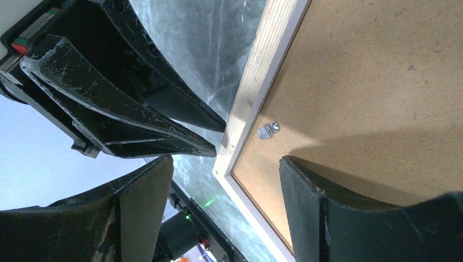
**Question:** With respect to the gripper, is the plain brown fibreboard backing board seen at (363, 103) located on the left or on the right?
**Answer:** right

